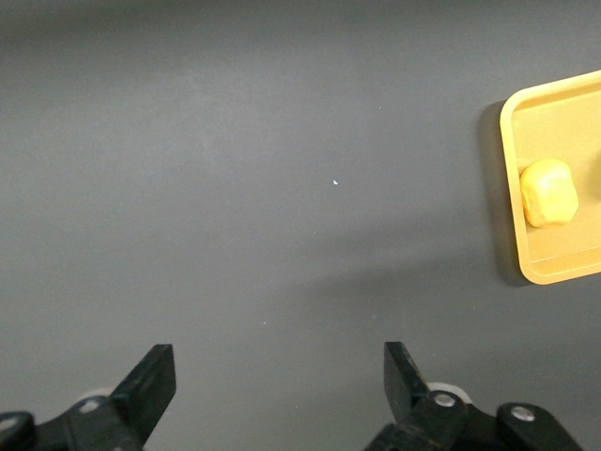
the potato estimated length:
9 cm
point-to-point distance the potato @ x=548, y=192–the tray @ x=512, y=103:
12 cm
